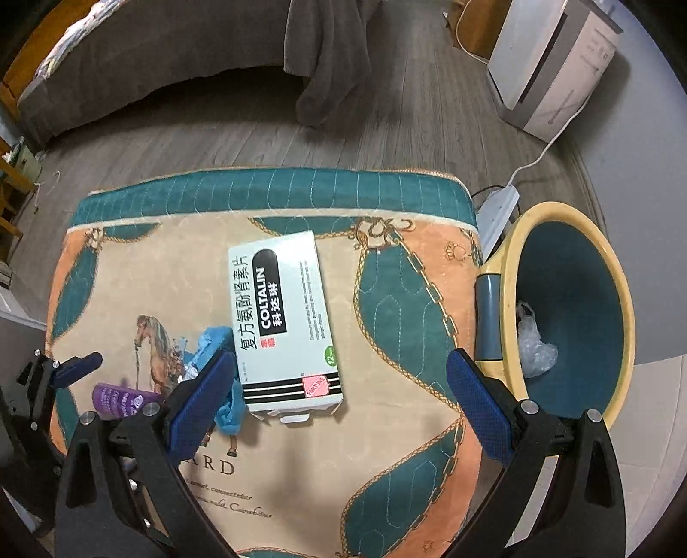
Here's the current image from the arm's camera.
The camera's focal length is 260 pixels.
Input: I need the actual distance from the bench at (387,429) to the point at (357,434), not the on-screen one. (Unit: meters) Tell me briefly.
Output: Approximately 0.022 meters.
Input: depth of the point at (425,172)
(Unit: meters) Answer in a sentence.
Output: The depth is 0.240 meters.
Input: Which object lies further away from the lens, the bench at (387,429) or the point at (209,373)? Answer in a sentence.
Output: My answer is the bench at (387,429).
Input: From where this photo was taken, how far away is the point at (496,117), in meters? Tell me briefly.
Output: 0.630 meters, roughly.
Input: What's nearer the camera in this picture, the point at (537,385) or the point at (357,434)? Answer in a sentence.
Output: The point at (357,434) is nearer the lens.
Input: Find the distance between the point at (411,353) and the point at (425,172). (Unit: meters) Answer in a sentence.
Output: That's roughly 0.174 meters.
